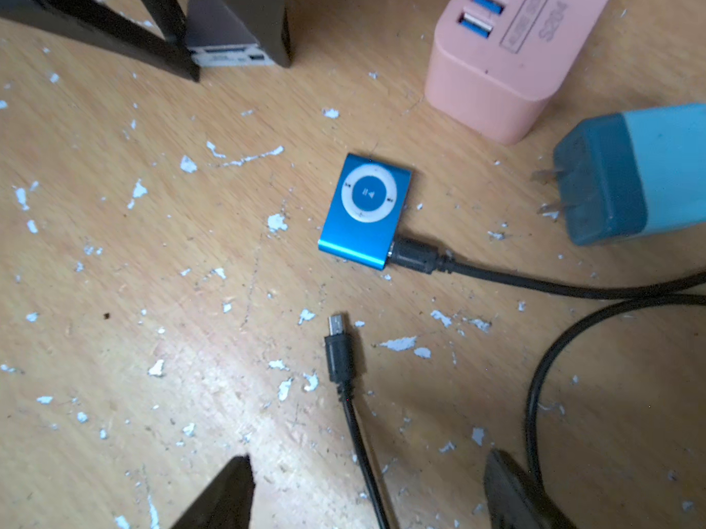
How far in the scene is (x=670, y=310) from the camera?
0.134 meters

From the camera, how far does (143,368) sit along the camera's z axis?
152 millimetres

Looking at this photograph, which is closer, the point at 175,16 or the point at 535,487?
the point at 535,487

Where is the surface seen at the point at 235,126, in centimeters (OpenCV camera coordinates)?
(-5.4, -5.9, 16.2)

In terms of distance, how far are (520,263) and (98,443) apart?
195 millimetres

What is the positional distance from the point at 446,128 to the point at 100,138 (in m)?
0.163

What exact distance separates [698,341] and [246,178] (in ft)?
0.645

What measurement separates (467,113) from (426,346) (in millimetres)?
92

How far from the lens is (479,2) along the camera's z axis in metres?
0.128

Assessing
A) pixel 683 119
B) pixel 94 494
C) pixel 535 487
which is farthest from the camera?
pixel 94 494

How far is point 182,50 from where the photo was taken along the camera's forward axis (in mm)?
158

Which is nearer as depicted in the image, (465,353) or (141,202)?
(465,353)

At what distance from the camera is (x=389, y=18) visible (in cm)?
16.2

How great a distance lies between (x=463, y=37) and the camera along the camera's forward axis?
12.5 cm

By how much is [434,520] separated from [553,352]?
0.255 ft

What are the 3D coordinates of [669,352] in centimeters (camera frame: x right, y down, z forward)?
(12.5, 3.3, 13.1)

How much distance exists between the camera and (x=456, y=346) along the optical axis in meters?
0.140

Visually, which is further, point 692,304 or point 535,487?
point 692,304

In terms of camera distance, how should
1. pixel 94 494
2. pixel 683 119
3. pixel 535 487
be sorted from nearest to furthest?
pixel 535 487 → pixel 683 119 → pixel 94 494

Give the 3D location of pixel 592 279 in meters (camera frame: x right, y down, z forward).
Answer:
(0.098, 0.006, 0.138)

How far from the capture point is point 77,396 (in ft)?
0.504

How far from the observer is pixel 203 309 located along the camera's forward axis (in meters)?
0.153

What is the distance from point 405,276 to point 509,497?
8.4 centimetres
